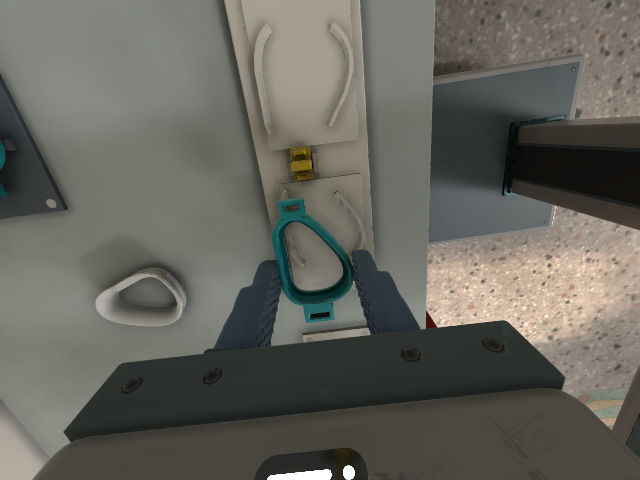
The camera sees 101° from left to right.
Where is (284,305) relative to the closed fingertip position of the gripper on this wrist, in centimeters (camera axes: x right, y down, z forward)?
(-2.7, 3.7, 5.9)

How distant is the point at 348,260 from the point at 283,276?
0.04 meters

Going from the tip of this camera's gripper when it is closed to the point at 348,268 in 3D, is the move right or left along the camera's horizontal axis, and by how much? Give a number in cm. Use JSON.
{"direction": "right", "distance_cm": 2.0}

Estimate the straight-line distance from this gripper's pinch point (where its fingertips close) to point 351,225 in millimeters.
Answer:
44

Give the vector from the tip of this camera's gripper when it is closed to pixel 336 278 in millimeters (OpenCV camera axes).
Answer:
(15, 11, 39)

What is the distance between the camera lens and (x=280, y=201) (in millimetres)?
143

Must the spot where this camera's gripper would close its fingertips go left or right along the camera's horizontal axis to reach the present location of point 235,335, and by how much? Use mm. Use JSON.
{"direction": "left", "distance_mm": 29}

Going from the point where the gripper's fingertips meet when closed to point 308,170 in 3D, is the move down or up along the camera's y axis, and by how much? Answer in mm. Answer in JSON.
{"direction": "up", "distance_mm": 62}

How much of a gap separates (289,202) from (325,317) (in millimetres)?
79

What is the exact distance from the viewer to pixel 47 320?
0.22 meters

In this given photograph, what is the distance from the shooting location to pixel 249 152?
17.5 cm

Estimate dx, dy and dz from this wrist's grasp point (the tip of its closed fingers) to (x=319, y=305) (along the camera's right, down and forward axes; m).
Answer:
(0.002, 0.023, 0.004)

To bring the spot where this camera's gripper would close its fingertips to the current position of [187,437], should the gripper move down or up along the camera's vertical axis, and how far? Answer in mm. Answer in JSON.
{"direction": "down", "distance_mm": 22}

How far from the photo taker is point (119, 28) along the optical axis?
0.15 meters

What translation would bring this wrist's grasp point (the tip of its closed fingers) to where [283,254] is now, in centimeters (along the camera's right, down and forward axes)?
(-2.0, -0.9, -0.2)

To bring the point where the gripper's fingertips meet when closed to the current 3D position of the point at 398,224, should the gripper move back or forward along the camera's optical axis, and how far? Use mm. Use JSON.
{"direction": "forward", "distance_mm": 35}

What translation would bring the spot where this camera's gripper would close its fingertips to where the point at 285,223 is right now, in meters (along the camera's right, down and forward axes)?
(-0.018, -0.028, -0.009)

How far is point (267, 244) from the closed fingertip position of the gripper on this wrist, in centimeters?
5.5

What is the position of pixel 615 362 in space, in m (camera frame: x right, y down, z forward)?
(1.454, 0.603, 1.295)

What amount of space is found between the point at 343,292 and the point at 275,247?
0.05m
